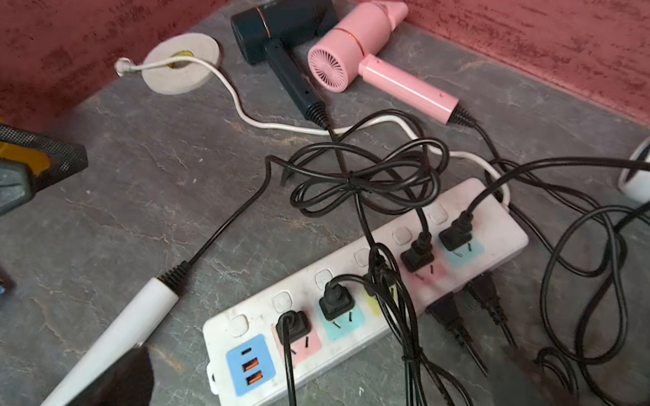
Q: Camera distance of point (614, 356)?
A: Estimated at 30.1 centimeters.
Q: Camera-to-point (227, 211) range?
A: About 39.6 centimeters from the camera.
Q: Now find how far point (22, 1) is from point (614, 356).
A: My estimate is 76.7 centimeters.
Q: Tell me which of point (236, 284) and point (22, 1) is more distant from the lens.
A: Farther: point (22, 1)
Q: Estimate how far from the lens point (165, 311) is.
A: Looks like 33.2 centimeters.
